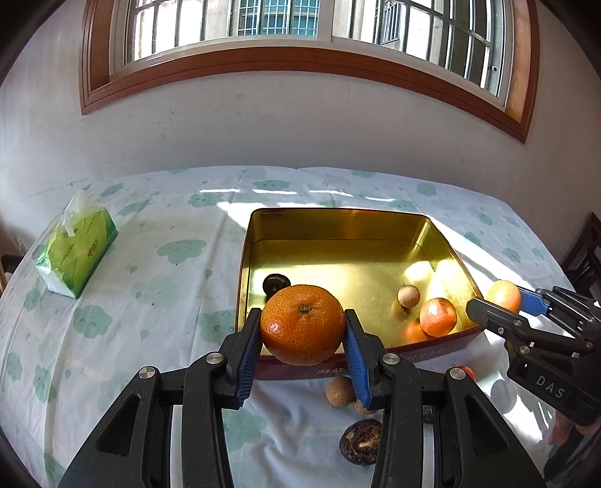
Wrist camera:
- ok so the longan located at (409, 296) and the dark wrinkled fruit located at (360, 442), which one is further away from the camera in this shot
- the longan
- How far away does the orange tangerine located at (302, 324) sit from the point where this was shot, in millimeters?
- 95 millimeters
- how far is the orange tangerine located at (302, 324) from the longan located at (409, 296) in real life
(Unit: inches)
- 6.5 inches
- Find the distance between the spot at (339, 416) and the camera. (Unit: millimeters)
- 148 millimeters
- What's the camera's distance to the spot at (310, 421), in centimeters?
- 14.5 centimeters
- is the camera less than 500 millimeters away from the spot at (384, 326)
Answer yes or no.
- yes
